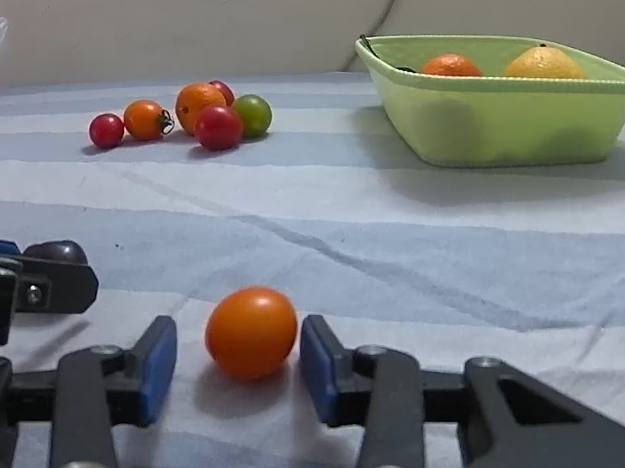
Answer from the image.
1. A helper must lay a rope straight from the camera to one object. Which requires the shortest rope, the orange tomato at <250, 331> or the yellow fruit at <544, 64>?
The orange tomato.
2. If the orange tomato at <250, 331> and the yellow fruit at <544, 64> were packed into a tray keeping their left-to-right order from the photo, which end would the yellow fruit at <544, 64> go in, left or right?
Right.
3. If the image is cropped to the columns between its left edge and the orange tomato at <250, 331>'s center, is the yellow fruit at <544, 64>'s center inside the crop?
No.
